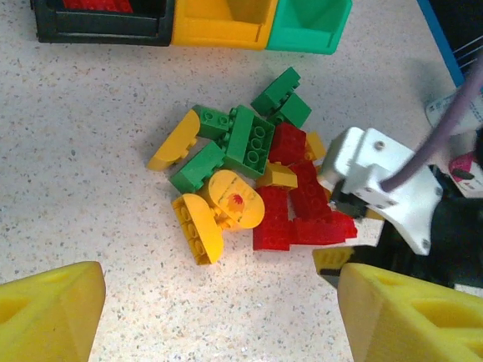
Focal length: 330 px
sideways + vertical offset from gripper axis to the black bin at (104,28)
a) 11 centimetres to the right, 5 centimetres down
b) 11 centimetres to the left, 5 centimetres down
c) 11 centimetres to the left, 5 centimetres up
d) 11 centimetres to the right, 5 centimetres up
c
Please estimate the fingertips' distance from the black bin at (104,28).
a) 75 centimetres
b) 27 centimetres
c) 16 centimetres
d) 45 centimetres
b
